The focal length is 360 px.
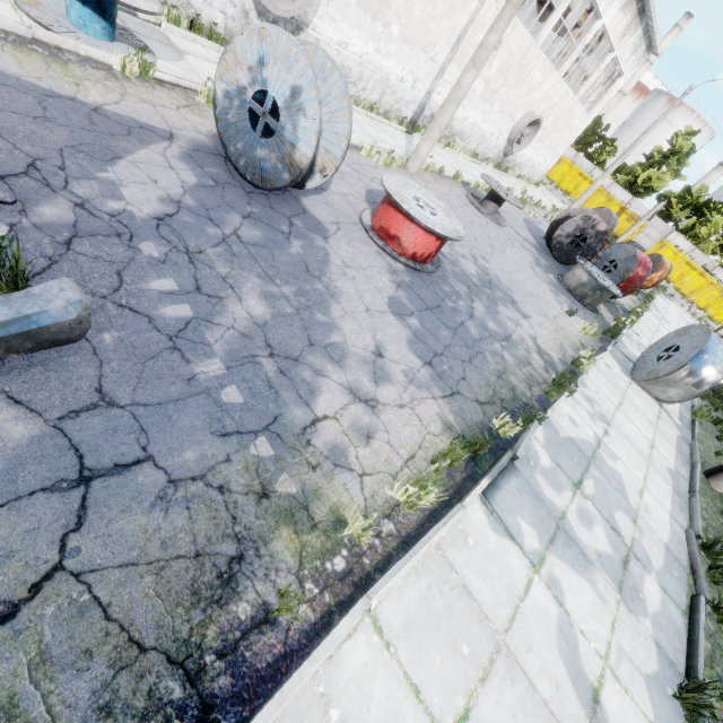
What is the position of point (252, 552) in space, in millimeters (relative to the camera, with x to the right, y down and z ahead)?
(-815, 1431, 2701)

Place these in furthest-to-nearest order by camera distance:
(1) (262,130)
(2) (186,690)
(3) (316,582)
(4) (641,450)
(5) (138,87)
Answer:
(4) (641,450), (5) (138,87), (1) (262,130), (3) (316,582), (2) (186,690)

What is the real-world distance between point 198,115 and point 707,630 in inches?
450

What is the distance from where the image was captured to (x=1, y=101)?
14.2 feet

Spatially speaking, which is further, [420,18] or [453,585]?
[420,18]

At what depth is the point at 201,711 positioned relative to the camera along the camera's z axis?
2.07 meters

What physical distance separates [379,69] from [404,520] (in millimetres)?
15949

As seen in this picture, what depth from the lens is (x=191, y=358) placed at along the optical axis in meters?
3.46

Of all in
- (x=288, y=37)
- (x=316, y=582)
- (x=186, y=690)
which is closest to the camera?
(x=186, y=690)

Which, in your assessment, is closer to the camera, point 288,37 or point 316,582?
point 316,582

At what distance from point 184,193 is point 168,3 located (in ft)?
25.6

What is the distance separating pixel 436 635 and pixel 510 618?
938 mm

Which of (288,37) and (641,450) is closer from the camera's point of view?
(288,37)

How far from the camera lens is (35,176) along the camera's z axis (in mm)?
3871

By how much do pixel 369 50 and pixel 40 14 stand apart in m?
10.2

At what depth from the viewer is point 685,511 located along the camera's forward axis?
6.80m

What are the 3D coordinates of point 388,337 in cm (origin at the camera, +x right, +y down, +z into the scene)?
(39, -36, 538)

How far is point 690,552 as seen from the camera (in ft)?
19.2

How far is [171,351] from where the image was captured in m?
3.40

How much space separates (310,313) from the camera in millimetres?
4793

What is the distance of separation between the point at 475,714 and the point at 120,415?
3.60 m

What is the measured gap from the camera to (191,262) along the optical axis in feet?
14.0

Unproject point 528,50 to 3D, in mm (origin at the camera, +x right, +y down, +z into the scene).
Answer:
(7937, -14824, 17219)
